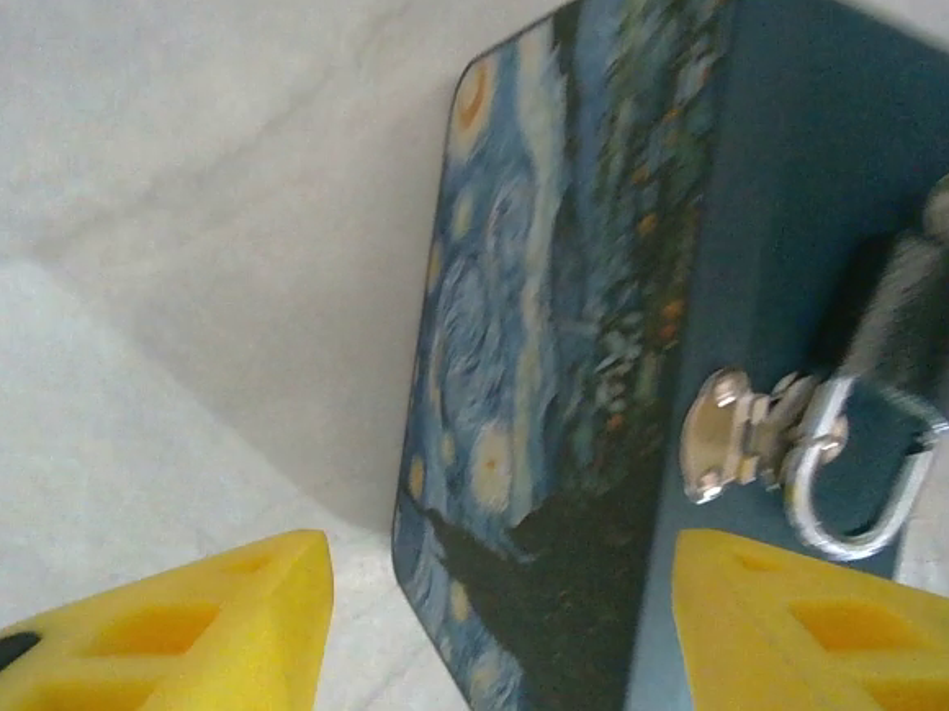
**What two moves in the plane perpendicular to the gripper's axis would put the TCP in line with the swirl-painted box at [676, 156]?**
The gripper should go 3cm right and 5cm up.

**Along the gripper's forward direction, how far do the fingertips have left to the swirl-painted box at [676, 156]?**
Around 4cm forward.

